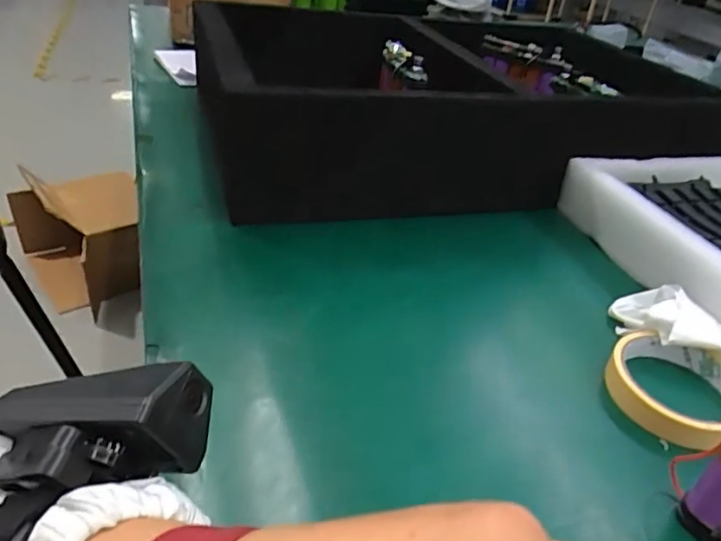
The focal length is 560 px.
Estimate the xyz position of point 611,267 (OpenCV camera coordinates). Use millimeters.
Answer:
(227, -3, 500)

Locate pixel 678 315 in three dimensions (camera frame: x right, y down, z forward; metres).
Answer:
(0.225, 0.032, 0.389)

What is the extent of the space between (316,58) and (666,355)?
0.608m

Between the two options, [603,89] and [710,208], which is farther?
[603,89]

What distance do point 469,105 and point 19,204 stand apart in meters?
1.465

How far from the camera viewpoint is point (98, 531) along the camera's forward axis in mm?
145

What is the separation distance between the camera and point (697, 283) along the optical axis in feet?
1.347

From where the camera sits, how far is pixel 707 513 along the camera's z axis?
0.906 ft

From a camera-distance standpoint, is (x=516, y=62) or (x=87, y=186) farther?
(x=87, y=186)

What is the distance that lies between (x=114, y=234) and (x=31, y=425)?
1275mm

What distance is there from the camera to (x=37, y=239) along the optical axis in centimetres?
159.1

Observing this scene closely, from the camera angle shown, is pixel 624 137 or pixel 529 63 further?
pixel 529 63

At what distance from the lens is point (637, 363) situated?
0.401 m

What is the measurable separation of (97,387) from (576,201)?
0.497m

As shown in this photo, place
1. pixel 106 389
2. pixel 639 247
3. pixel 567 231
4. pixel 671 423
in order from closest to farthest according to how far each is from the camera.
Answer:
pixel 106 389
pixel 671 423
pixel 639 247
pixel 567 231

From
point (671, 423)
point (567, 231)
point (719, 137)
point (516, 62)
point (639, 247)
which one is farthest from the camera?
point (516, 62)

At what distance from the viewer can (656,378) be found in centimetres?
39.7

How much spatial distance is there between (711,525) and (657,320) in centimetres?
14.9

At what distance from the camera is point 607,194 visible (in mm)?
521

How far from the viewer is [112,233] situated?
1355 millimetres

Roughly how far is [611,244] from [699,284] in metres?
0.121

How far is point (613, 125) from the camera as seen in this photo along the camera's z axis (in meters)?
0.550

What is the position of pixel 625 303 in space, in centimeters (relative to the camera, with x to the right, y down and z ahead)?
(20.8, 2.6, 43.5)
